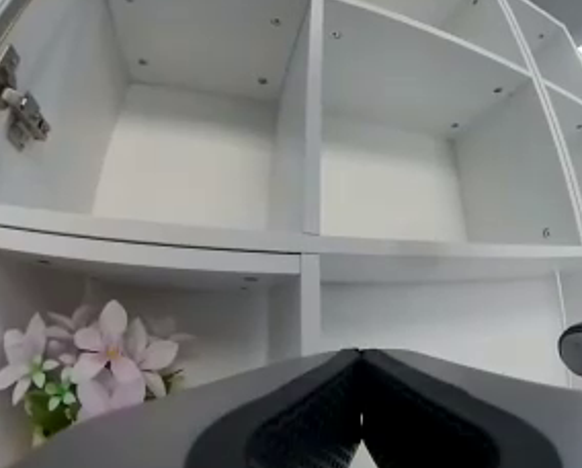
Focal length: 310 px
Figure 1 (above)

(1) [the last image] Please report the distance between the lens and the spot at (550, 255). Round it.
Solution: 29 centimetres
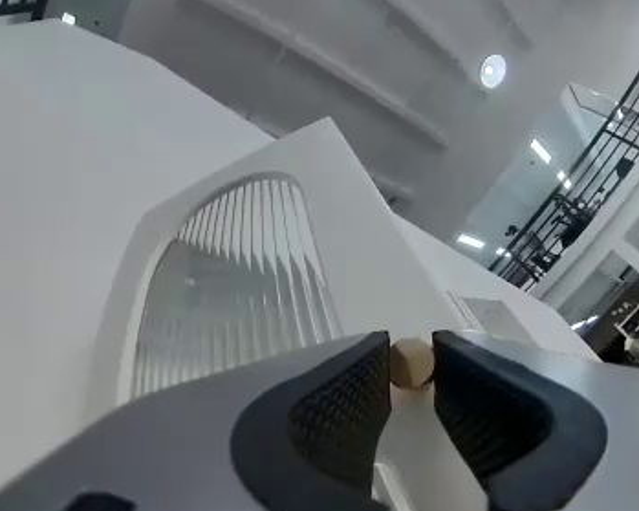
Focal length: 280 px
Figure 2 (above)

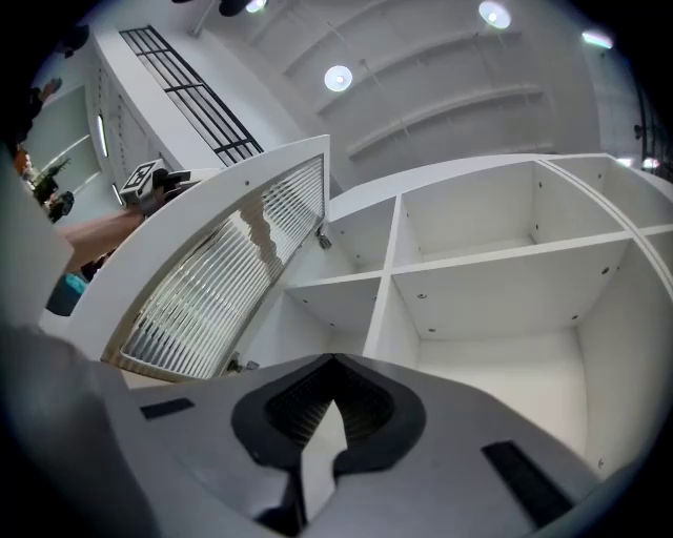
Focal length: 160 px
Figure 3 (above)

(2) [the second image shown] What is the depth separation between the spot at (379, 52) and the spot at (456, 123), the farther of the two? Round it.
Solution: 75 centimetres
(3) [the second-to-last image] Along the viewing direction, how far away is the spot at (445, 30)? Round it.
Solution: 259 centimetres
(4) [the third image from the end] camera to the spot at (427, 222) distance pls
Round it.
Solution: 55 centimetres
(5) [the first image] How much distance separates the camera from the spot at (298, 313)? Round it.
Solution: 24 centimetres
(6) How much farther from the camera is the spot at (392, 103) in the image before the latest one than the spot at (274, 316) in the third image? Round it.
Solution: 290 centimetres
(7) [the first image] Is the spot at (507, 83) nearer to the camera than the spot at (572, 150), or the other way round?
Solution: the spot at (507, 83)
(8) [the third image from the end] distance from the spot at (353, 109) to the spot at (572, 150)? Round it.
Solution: 56 centimetres
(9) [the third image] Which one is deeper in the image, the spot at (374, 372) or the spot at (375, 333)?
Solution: the spot at (375, 333)
